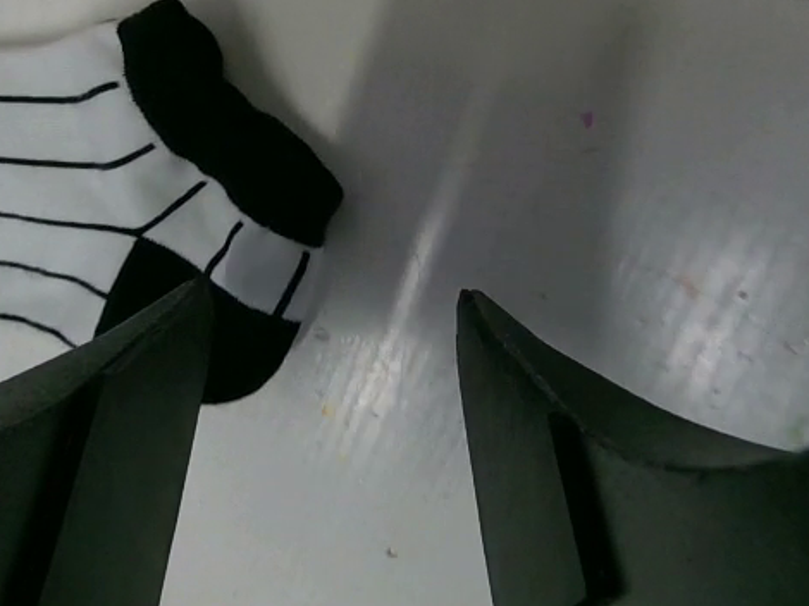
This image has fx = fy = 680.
**From the middle of the image, which direction, right or left, should a sideways sweep go so that it reaches the border having never met the sock seen at x=40, y=186?**
Right.

**Which way should the black fabric seen at x=269, y=173 slide to reach the farther side edge of the photo, left or right?**
Right.

**Would it be wrong to say the sock seen at x=40, y=186 is in the right half of the picture?**
Yes.

